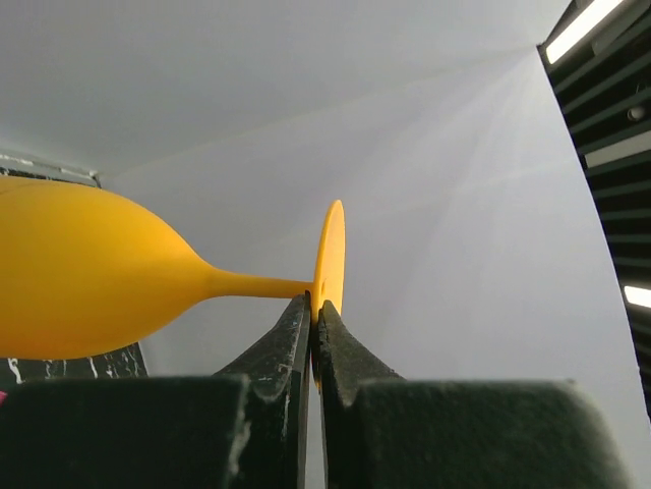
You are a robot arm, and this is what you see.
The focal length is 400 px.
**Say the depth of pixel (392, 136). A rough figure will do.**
Looks like 79 cm.

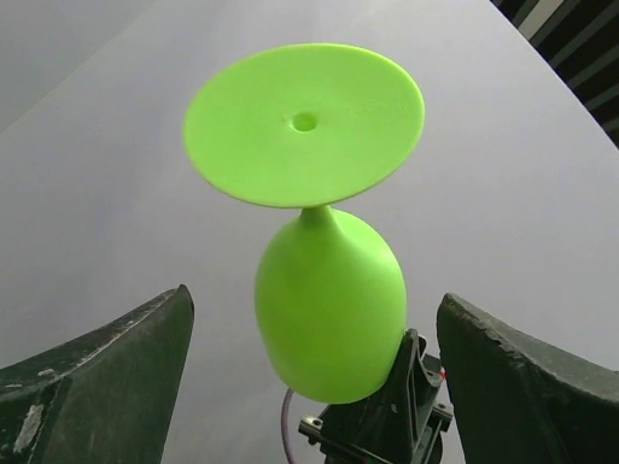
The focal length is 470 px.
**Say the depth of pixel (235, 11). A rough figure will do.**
Looks like 70 cm.

